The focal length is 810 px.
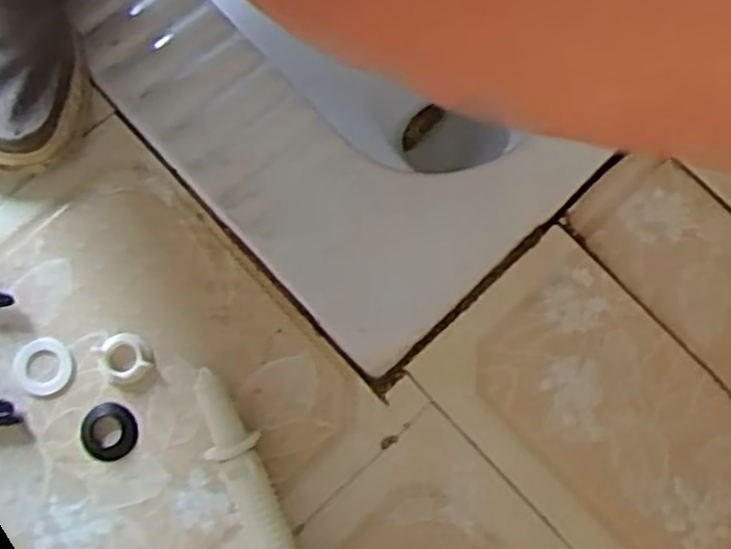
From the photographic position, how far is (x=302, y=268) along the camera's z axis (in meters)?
0.553

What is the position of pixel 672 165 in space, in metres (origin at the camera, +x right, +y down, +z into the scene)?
(0.219, -0.078, 0.575)

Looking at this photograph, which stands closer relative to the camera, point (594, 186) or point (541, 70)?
point (541, 70)

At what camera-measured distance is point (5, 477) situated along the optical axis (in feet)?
1.665

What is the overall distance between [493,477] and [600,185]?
0.719 ft

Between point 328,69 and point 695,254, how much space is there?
0.310 meters

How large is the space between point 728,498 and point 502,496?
0.488 ft

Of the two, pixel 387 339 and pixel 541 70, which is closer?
pixel 541 70

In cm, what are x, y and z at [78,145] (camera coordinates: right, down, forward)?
(-19.9, -8.9, 56.1)

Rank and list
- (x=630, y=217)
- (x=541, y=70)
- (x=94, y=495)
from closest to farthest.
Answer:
(x=541, y=70), (x=94, y=495), (x=630, y=217)

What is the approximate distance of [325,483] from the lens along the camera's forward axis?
0.516m

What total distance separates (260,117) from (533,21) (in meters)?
0.404

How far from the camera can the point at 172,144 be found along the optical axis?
571 millimetres

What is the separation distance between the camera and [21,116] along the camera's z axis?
0.540m

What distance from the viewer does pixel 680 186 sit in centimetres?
57.4

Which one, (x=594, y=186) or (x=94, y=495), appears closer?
(x=94, y=495)

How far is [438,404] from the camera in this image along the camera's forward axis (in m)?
0.536

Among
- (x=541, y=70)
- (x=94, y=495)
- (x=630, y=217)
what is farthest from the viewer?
(x=630, y=217)

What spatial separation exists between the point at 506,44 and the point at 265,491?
1.190 ft

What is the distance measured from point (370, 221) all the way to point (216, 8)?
204 mm

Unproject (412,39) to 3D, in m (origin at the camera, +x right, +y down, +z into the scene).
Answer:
(0.012, -0.060, 0.208)

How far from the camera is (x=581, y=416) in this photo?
53.5cm

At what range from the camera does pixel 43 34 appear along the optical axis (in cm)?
56.5
